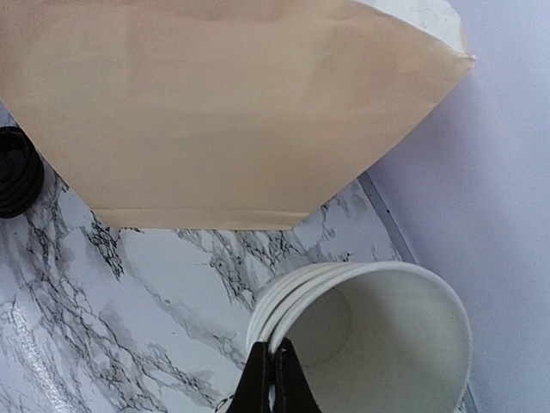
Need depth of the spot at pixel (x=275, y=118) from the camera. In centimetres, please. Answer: 13.5 cm
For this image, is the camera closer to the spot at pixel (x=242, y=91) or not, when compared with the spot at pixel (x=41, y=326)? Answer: yep
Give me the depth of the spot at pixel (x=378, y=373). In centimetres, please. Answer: 14.3 cm
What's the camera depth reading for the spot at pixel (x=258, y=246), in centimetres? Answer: 32.6 cm
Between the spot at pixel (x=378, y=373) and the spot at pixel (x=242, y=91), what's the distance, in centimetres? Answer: 16.4 cm
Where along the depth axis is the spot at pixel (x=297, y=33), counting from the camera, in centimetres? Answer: 9.2 cm
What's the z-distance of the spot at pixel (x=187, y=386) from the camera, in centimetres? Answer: 25.7 cm
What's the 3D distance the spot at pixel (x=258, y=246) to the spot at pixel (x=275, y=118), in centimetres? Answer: 21.0 cm
